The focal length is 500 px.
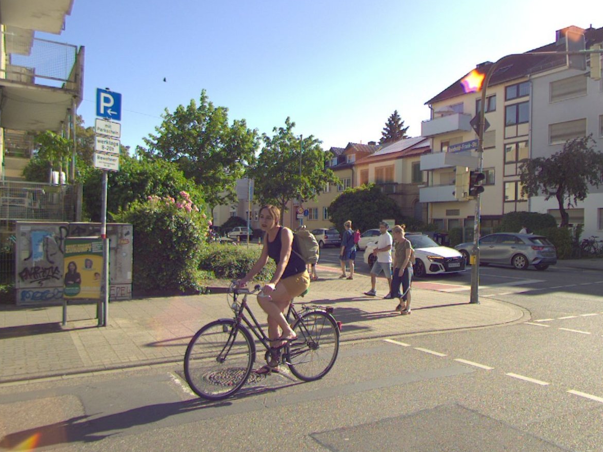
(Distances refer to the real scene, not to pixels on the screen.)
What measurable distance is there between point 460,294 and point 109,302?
7.86 meters

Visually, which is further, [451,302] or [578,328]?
[451,302]

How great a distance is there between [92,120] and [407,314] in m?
6.02

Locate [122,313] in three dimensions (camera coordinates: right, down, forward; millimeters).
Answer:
(-2883, 1358, 8108)

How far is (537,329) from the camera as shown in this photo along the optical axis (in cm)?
783

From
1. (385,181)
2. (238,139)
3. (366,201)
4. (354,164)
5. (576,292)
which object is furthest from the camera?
(354,164)

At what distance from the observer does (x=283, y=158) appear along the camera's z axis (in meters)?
43.3

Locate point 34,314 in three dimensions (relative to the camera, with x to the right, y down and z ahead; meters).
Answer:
(-4.22, 1.34, 7.96)

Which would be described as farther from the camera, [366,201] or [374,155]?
[374,155]

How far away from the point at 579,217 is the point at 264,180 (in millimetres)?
23206

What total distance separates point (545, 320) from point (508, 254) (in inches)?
486

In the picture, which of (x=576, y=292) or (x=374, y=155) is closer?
(x=576, y=292)

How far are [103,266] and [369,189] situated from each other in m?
34.7

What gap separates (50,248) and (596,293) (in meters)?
12.1

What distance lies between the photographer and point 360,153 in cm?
5569

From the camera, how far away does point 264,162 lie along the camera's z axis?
46.3m

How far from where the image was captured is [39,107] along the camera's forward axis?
11.9m

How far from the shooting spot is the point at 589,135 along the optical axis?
106 ft

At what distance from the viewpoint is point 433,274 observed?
1735 cm

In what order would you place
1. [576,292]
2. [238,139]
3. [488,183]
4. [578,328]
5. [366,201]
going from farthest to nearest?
[366,201] → [488,183] → [238,139] → [576,292] → [578,328]

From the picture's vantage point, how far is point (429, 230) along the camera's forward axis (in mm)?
37638

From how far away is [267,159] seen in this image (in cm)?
4460

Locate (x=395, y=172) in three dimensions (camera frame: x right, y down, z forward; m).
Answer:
(8.84, -4.80, 47.56)
